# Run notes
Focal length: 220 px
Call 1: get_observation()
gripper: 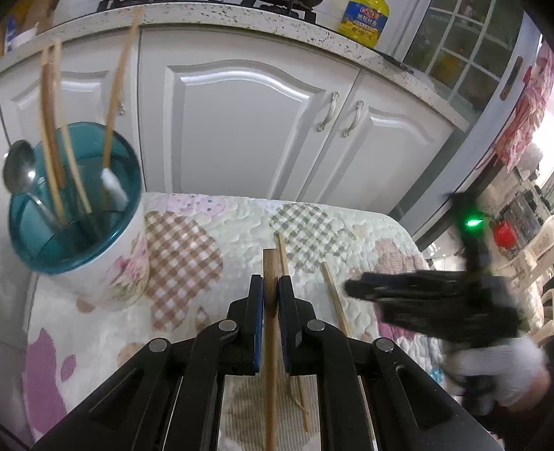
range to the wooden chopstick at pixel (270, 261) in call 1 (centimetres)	12
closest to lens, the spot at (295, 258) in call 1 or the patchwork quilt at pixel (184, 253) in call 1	patchwork quilt at pixel (184, 253) in call 1
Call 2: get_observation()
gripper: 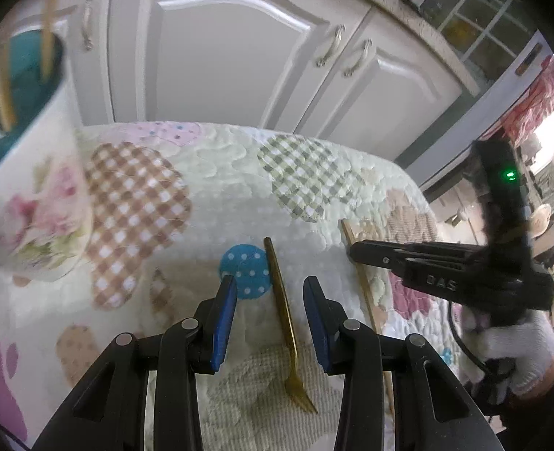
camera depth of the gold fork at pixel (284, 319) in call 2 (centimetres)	15
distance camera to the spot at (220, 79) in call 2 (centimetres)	37
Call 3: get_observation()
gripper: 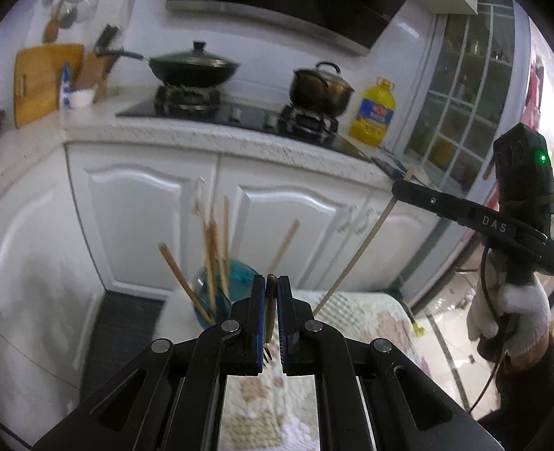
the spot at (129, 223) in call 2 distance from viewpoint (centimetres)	14
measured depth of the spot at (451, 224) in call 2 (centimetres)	141
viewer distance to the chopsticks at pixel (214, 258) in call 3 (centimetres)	30
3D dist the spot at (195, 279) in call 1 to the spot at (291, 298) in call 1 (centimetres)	16
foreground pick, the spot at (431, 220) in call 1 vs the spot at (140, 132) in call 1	spot at (140, 132) in call 1
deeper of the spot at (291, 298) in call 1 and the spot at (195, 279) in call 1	spot at (195, 279) in call 1
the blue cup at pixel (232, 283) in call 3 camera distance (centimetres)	35
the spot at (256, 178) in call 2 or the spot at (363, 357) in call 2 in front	spot at (363, 357) in call 2
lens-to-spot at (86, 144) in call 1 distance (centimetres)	13
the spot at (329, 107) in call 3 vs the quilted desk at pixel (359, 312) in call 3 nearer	quilted desk at pixel (359, 312) in call 3
